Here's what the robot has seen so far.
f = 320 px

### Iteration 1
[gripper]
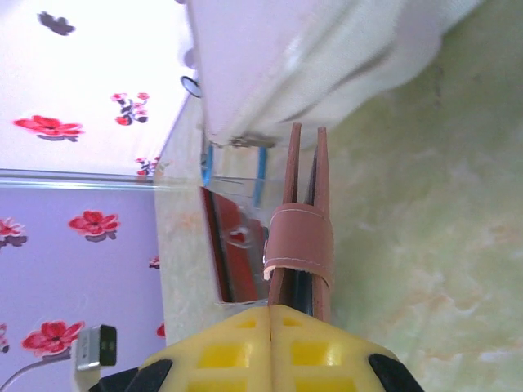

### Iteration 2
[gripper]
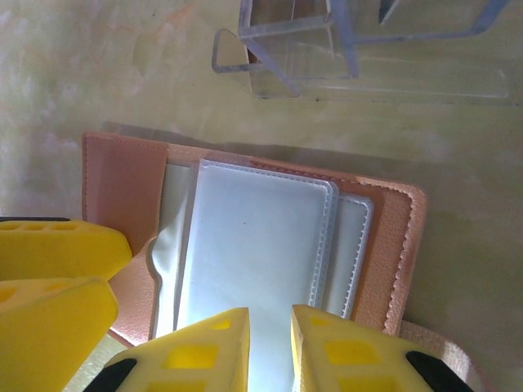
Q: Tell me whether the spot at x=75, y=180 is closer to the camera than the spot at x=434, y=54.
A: no
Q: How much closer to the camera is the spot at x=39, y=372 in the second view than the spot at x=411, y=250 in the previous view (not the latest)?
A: 5.1 inches
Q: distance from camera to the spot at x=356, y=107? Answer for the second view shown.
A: about 4.1 inches
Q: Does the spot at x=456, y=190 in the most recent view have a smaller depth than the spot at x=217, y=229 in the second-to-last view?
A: yes
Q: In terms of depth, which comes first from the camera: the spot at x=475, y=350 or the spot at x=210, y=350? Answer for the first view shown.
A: the spot at x=210, y=350
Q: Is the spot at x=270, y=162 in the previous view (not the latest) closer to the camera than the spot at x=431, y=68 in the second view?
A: no
